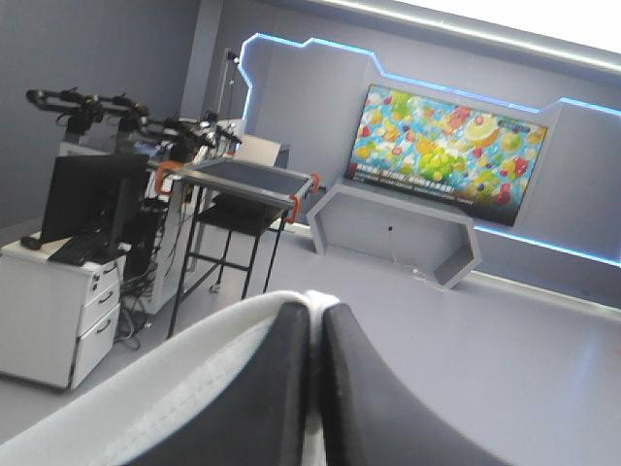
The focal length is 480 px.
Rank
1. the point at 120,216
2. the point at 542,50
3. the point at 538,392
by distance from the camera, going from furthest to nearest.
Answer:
the point at 542,50 > the point at 538,392 > the point at 120,216

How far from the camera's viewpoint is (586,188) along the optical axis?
492.4 cm

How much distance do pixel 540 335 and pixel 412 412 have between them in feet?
15.220

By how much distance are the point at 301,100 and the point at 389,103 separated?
915 mm

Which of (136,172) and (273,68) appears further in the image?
(273,68)

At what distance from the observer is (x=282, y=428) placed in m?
0.067

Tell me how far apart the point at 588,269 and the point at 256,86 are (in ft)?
13.016

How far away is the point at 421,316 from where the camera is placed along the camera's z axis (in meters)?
3.914

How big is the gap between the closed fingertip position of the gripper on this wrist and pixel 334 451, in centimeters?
4.5

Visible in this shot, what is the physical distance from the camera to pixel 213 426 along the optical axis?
69 mm

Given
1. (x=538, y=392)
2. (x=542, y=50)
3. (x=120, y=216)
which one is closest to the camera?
(x=120, y=216)

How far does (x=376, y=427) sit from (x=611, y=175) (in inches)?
224.54

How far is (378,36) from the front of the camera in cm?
485.6

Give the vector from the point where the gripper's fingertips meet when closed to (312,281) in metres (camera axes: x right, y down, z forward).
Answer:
(0.024, 0.567, 3.931)

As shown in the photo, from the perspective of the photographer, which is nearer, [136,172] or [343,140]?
[136,172]

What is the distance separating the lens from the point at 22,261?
2057mm

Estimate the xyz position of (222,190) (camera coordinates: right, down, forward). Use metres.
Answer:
(-0.439, -0.099, 2.414)

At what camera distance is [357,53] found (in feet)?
16.098

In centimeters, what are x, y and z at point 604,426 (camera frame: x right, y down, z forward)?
(182.1, 134.0, 298.7)

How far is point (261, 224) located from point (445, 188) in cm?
293.4

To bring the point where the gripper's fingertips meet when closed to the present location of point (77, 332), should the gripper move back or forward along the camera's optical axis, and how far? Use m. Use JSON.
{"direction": "forward", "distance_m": 1.993}

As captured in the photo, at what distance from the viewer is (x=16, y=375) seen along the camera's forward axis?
2.148 m

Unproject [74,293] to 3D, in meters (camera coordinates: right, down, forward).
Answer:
(-1.014, 0.359, 2.081)

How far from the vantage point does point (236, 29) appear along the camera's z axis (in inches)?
195.79

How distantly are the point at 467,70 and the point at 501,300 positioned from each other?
2323mm

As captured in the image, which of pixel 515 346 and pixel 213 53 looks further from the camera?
pixel 213 53

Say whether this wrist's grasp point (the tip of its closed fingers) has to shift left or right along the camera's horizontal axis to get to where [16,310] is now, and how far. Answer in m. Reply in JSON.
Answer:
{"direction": "left", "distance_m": 1.271}
